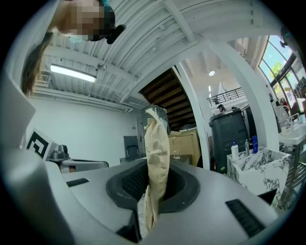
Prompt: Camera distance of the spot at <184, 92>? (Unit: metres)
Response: 1.95 metres.

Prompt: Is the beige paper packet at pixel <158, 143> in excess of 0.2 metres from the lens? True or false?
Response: False.

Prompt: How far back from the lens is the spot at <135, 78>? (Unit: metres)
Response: 1.87 metres.

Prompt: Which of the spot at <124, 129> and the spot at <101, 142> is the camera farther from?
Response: The spot at <124, 129>.

